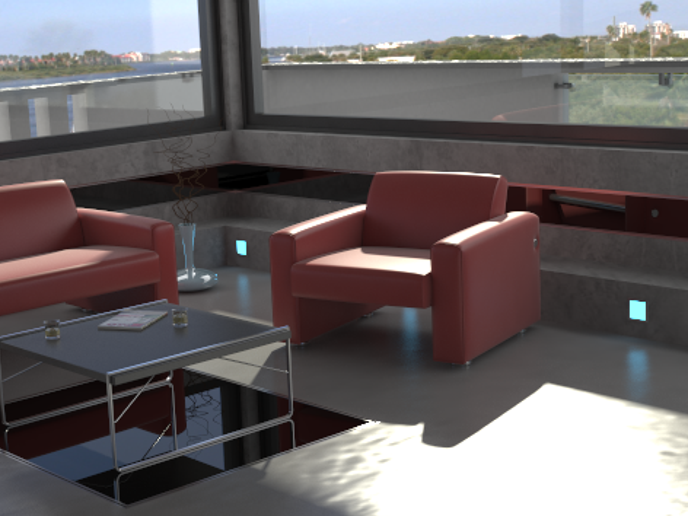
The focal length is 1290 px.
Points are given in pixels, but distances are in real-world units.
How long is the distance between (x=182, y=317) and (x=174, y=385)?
67 cm

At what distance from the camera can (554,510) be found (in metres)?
4.90

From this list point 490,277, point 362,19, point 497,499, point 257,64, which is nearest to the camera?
point 497,499

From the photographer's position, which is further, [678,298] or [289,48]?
[289,48]

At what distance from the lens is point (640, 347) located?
7.09 meters

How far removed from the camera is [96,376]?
537 centimetres

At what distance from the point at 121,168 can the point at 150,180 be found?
28cm

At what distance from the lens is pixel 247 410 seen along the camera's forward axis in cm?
618

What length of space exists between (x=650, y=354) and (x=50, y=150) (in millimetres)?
4356

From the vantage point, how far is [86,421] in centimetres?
606

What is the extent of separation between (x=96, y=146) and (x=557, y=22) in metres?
3.36

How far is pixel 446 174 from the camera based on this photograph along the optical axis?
7.56 metres

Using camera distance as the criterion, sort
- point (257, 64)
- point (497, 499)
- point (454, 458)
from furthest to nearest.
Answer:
point (257, 64) > point (454, 458) > point (497, 499)

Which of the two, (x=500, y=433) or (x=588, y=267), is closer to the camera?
(x=500, y=433)

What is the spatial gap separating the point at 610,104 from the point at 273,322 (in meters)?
2.40

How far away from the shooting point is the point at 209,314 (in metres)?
6.33

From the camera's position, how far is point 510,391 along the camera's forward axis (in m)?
6.37

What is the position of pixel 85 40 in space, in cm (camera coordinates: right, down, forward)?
(-186, -157, 917)

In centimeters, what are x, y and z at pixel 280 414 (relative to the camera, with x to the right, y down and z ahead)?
(-30, 74, 610)

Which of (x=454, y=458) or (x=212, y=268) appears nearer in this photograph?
(x=454, y=458)

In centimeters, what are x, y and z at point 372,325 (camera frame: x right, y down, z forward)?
(16, 40, 773)

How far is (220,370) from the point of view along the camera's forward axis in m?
6.86

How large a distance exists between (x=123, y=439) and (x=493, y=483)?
5.56 ft
